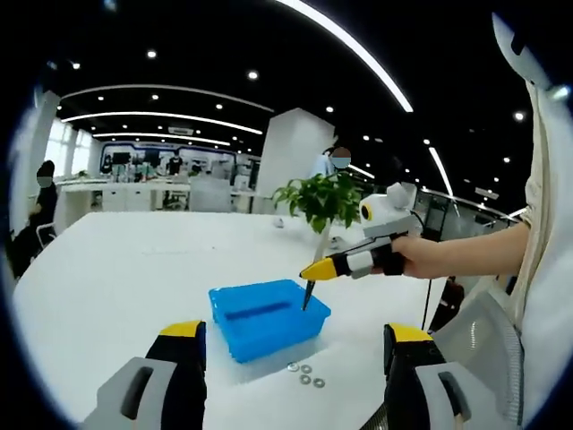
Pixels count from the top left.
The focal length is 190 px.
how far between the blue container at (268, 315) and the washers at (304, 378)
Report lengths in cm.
Around 14.2 centimeters.
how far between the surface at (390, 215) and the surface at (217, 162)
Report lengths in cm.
Around 535.3 centimeters.
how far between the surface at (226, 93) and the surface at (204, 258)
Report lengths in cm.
Around 373.0 centimeters.
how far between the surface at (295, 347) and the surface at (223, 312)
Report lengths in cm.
Around 13.3 centimeters.
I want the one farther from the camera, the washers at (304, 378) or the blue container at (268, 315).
The blue container.
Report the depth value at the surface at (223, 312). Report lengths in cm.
Around 28.6 centimeters.
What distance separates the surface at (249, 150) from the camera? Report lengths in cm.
Around 495.4 centimeters.
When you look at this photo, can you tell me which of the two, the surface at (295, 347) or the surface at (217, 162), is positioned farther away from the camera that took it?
The surface at (217, 162).
